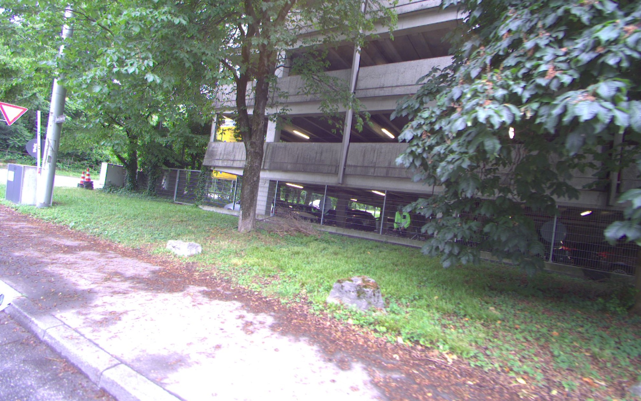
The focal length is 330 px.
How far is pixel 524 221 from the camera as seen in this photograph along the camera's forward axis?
4582mm

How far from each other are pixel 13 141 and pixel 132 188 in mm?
22646

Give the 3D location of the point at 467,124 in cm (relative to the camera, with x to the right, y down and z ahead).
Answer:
(123, -69, 278)

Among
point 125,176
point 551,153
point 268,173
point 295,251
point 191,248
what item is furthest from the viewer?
point 125,176

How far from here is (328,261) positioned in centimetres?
656

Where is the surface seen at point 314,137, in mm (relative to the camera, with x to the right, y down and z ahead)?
(-489, -4359, 20787)

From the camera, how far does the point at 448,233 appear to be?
4.89 metres

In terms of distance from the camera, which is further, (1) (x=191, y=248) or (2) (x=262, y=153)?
(2) (x=262, y=153)

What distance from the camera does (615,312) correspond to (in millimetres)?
4931

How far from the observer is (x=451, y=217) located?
5519 millimetres

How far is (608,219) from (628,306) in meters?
12.3

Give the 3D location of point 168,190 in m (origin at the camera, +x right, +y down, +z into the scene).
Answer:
(-10.68, -1.27, 22.91)

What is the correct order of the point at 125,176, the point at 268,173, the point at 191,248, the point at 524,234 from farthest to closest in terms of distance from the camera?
the point at 125,176, the point at 268,173, the point at 191,248, the point at 524,234

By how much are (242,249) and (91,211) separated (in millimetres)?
6910

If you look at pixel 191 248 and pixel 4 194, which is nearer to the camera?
pixel 191 248

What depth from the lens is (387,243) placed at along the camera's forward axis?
37.4 ft

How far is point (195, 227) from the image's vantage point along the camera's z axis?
9822 millimetres

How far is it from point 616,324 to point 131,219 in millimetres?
11510

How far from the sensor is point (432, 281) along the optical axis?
5.93 metres

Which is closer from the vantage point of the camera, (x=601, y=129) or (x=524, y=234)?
(x=601, y=129)

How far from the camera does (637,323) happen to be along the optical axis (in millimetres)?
4625

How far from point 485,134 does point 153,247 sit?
6556mm

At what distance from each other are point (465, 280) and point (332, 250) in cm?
292
